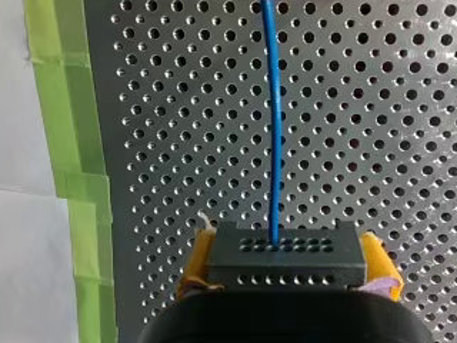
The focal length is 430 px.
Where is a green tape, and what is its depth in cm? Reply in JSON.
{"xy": [54, 16], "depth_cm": 33.9}
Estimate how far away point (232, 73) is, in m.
0.339
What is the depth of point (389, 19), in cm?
31.5
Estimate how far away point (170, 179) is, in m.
0.380
